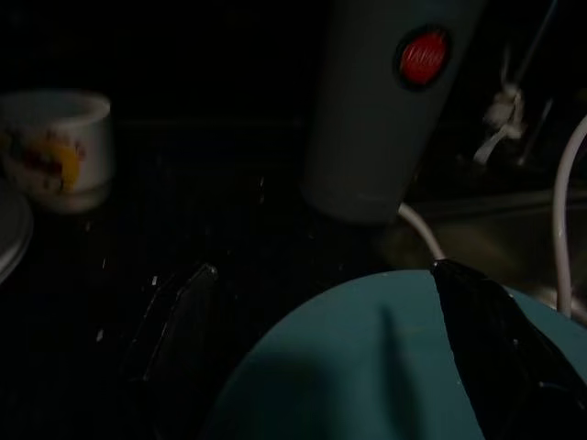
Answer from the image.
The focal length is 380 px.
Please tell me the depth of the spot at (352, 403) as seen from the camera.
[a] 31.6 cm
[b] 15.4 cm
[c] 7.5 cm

[b] 15.4 cm

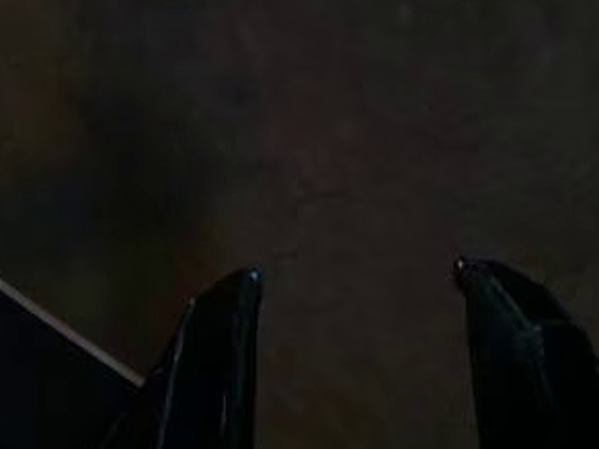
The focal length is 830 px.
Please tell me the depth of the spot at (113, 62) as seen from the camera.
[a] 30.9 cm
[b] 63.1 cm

[a] 30.9 cm

